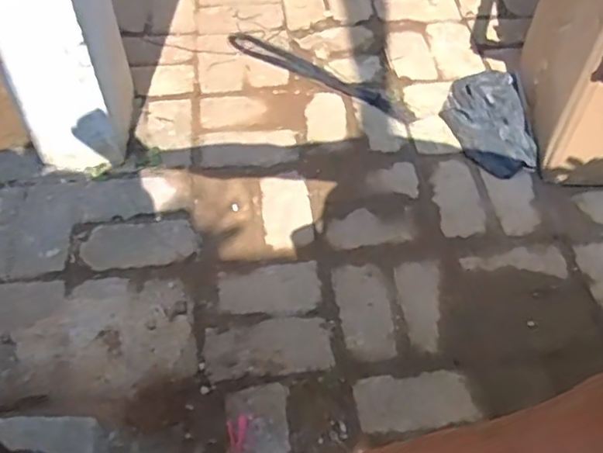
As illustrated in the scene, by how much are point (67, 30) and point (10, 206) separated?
379mm

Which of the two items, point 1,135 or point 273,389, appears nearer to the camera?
point 273,389

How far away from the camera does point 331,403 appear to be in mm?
931

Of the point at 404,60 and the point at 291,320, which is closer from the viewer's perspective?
the point at 291,320

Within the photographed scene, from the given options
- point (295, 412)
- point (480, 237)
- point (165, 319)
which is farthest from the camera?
point (480, 237)

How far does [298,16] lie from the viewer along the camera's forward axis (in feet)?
5.07

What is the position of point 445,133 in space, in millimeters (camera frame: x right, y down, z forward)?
(301, -195, 1279)

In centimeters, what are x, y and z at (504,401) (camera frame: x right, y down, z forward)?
(30.7, 26.5, 92.5)

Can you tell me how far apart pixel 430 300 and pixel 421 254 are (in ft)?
0.30

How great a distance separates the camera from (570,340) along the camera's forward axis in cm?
98.9

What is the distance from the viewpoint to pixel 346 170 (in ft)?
4.00

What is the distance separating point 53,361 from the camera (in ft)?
3.17

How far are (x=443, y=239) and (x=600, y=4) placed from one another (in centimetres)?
45.1

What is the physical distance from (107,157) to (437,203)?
0.65 meters

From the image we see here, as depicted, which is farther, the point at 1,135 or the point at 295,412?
the point at 1,135

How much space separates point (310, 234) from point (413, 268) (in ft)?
0.64

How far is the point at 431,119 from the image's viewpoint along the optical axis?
1305 mm

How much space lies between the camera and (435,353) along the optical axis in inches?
38.46

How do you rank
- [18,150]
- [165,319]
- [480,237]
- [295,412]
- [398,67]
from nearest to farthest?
[295,412]
[165,319]
[480,237]
[18,150]
[398,67]

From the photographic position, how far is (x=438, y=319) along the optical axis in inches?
39.88

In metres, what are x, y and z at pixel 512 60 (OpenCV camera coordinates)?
(0.487, -0.381, 1.409)

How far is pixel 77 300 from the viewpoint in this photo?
1.03 meters

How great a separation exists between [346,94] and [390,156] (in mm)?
208
